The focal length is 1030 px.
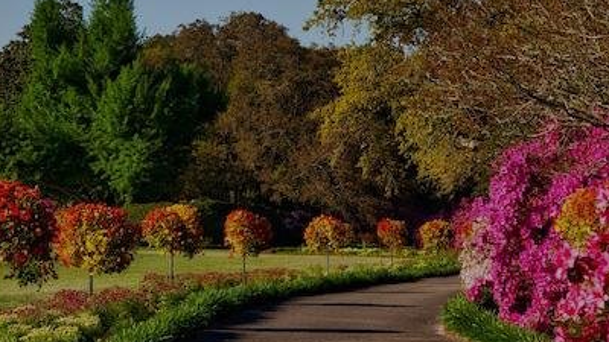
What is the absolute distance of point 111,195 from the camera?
6356 cm

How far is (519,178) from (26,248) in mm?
7544

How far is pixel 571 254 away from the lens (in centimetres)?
494

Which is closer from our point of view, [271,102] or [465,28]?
[465,28]

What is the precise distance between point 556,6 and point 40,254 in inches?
333

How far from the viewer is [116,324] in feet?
57.3

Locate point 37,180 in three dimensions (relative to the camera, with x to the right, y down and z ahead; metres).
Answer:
(-15.55, 0.53, 59.51)

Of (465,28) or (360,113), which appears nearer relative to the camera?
(465,28)

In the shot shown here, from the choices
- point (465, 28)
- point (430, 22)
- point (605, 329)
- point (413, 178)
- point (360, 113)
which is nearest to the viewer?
point (605, 329)

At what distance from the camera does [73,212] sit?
22.7 metres

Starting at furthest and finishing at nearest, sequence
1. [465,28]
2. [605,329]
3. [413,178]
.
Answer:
1. [413,178]
2. [465,28]
3. [605,329]

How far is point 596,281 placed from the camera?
4.56 meters

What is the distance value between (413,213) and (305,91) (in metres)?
9.87

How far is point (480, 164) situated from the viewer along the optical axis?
28.9 m

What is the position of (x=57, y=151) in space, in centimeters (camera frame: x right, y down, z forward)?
(-1454, -117, 6016)

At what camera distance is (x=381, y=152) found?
4061 cm

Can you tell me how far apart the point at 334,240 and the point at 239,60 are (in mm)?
36875

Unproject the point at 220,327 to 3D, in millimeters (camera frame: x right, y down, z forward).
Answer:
(-1471, 2730, 17849)

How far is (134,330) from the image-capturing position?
14.6m

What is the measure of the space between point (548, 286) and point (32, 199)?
24.5ft

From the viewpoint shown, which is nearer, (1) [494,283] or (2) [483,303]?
(1) [494,283]

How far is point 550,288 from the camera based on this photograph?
1495 cm

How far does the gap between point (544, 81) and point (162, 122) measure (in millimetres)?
47846
